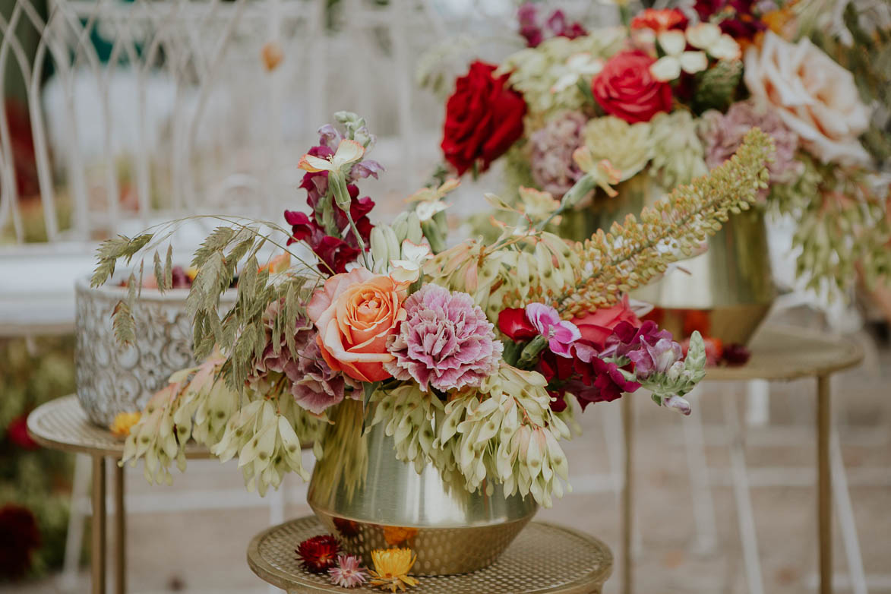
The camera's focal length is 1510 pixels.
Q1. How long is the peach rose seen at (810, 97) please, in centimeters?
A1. 14.3 cm

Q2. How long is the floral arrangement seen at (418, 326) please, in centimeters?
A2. 44.2 cm

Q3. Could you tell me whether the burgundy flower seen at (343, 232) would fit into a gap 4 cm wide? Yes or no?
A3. no

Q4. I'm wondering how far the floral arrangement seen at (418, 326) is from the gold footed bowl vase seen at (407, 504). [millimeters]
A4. 135 mm

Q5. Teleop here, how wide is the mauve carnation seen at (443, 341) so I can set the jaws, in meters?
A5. 0.068 m

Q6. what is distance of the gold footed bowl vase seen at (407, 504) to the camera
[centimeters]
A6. 103.0 cm

